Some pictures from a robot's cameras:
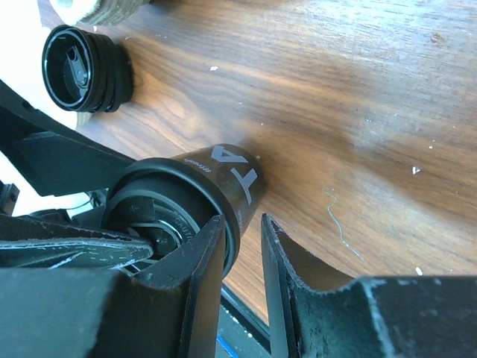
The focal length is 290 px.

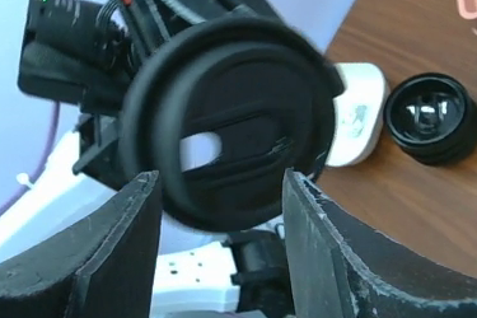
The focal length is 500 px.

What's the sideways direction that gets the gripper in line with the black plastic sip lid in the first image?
Left
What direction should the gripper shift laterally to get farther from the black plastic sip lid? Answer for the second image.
Left
